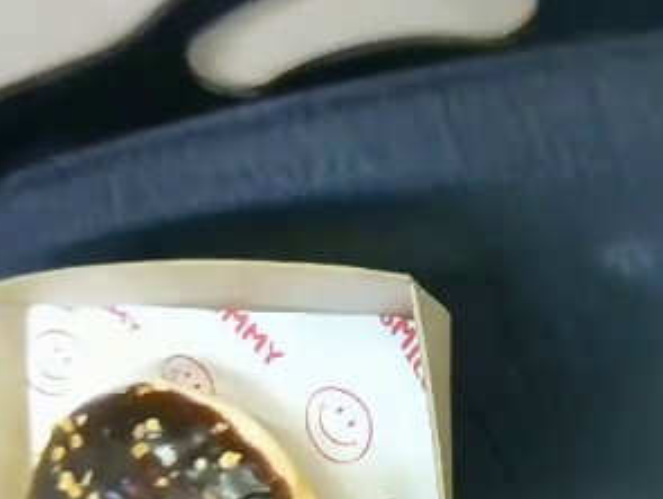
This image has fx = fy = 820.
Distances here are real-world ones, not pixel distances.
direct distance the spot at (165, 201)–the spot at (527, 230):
9.5 cm
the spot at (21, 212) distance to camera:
22.6 cm
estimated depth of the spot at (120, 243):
22.0 cm
